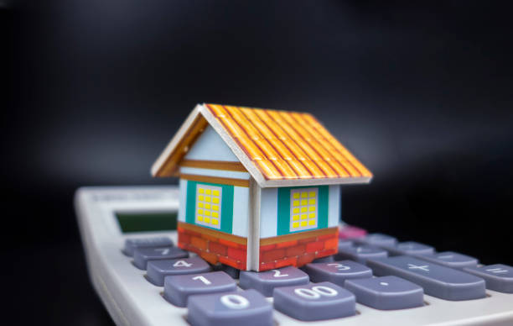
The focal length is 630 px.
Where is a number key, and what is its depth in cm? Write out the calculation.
Pixel: (314, 302)
Edges: (274, 300), (355, 303)
Apparent size = sqrt((355 - 274)^2 + (303 - 300)^2) = 81 px
True size ≈ 1.4 cm
Depth = focal length * true size / apparent size = 630 * 1.4 / 81 = 10.9 cm
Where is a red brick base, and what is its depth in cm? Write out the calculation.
Pixel: (297, 248)
Edges: (260, 257), (338, 239)
Apparent size = sqrt((338 - 260)^2 + (257 - 239)^2) = 80 px
True size ≈ 1.6 cm
Depth = focal length * true size / apparent size = 630 * 1.6 / 80 = 12.6 cm
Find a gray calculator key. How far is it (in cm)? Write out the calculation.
Pixel: (431, 277)
Edges: (367, 260), (484, 292)
Apparent size = sqrt((484 - 367)^2 + (292 - 260)^2) = 121 px
True size ≈ 2.3 cm
Depth = focal length * true size / apparent size = 630 * 2.3 / 121 = 12.0 cm
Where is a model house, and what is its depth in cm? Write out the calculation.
Pixel: (257, 185)
Edges: (155, 163), (339, 203)
Apparent size = sqrt((339 - 155)^2 + (203 - 163)^2) = 188 px
True size ≈ 3.9 cm
Depth = focal length * true size / apparent size = 630 * 3.9 / 188 = 13.1 cm
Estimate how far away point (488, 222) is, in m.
0.159
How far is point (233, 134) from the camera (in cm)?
12.2
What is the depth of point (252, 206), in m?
0.122
